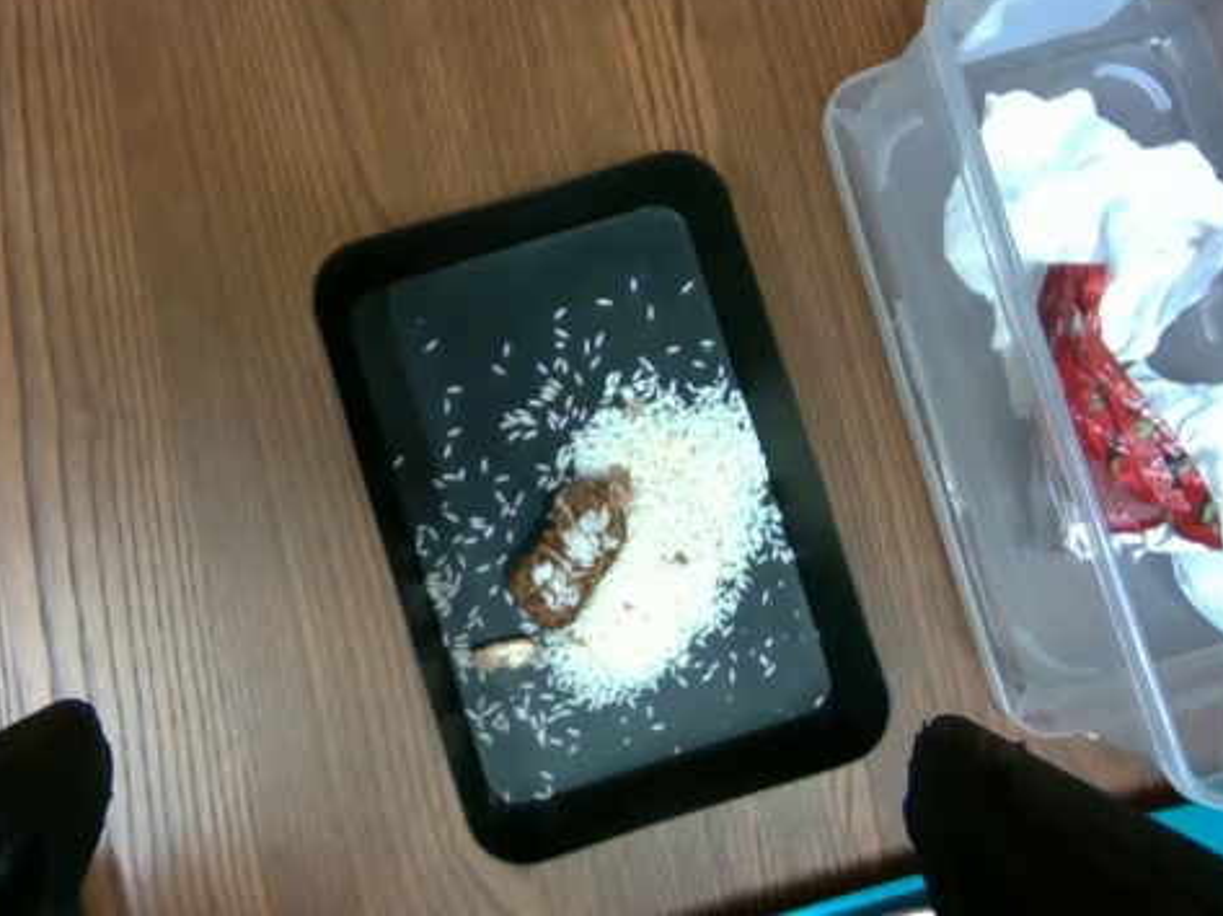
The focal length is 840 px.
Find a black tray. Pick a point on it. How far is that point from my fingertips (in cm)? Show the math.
Where the fingertips would meet: pixel (504, 751), depth ≈ 9.5 cm
Black tray: pixel (453, 285), depth ≈ 39.6 cm
Ahead = object depth - fingertip depth = 39.6 - 9.5 = 30.1 cm
Right of the fingertips ≈ -2.7 cm
Down from the fingertips ≈ -11.3 cm
Distance = √(ahead² + right² + down²) = √(30.1² + (-2.7)² + (-11.3)²) = 32.3 cm
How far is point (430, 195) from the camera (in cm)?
40.1
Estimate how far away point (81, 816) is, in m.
0.09
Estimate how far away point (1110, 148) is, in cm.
37.5
